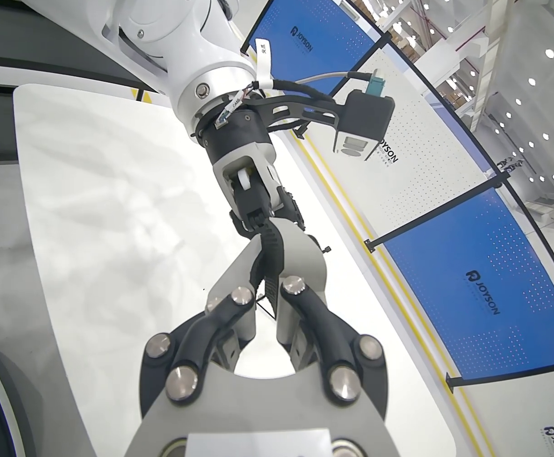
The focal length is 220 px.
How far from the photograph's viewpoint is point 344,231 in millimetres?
1991

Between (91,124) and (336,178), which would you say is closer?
(91,124)

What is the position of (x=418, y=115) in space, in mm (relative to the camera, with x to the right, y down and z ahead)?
(1039, -824, 1562)

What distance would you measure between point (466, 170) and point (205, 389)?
2.01 metres

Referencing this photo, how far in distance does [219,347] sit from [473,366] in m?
2.69

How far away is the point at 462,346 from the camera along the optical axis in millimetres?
1851

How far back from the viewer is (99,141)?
0.30 meters

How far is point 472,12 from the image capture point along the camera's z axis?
3.10m

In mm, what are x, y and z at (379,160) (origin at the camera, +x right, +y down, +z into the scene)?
(835, -542, 1787)

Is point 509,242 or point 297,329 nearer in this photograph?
point 297,329

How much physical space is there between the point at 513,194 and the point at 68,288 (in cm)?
220.0

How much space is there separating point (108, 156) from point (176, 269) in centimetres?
19.0

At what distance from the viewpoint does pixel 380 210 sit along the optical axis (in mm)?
1892

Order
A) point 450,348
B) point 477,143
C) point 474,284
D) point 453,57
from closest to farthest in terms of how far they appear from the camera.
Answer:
1. point 477,143
2. point 474,284
3. point 450,348
4. point 453,57

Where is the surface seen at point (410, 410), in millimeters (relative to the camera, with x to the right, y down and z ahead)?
(281, 386, 453)

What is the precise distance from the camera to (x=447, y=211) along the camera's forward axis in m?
1.66

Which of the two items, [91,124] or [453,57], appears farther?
[453,57]

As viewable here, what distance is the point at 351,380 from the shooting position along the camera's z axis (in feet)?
0.19

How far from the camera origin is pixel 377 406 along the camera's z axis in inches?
2.26

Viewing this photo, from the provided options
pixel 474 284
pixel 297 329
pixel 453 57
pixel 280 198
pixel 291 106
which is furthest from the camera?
pixel 453 57

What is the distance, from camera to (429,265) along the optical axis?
1870 millimetres

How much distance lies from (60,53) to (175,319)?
80.7 cm

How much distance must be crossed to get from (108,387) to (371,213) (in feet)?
6.64
